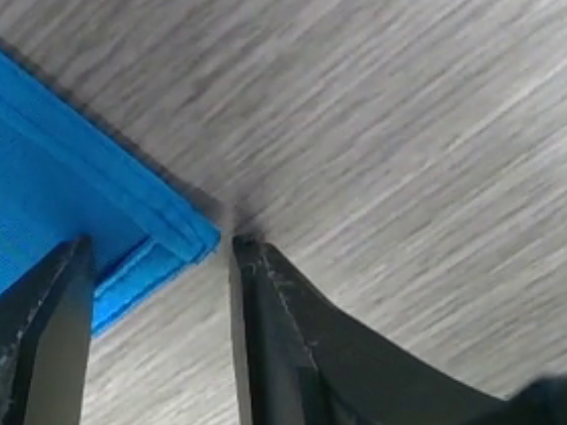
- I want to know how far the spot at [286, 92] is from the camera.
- 133 mm.
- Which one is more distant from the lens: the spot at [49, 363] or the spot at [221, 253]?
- The spot at [221, 253].
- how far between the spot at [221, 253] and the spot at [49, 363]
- 53 mm.
